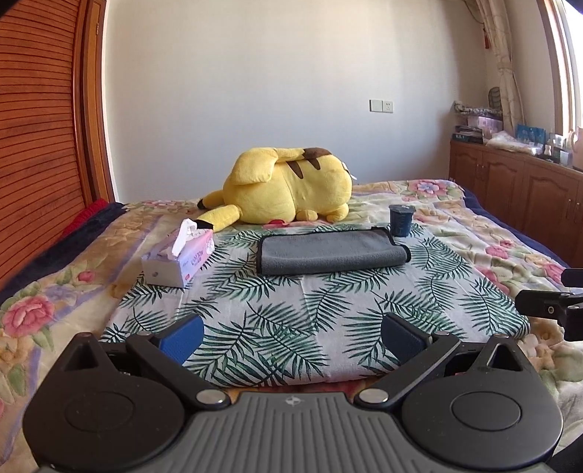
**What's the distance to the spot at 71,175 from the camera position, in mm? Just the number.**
680

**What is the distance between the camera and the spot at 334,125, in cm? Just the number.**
169.3

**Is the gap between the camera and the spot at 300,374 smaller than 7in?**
no

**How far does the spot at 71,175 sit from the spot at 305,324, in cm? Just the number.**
87.6

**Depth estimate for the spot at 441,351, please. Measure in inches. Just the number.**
3.0

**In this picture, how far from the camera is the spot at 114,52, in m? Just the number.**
1.317

